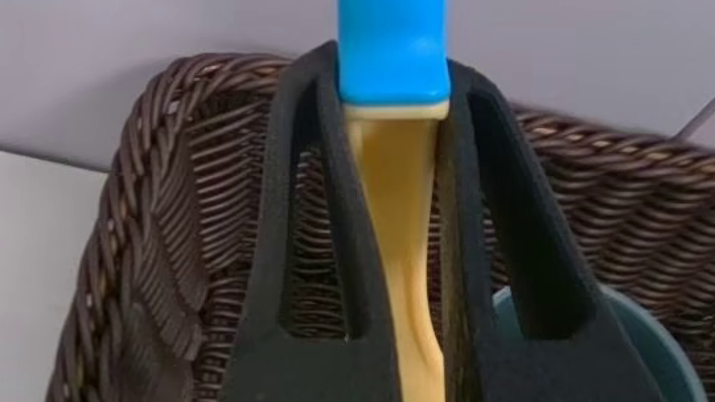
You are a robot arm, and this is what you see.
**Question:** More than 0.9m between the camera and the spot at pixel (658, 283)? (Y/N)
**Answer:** N

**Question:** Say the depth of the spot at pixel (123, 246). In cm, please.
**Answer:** The depth is 24.5cm.

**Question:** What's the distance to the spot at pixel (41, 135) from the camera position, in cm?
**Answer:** Somewhere near 35.2cm.

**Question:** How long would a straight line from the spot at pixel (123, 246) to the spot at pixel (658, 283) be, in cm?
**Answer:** Just about 22.3cm.

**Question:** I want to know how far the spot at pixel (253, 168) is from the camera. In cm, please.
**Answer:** Depth: 30.5cm.

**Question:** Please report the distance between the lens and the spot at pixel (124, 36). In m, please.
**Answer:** Depth: 0.288m.

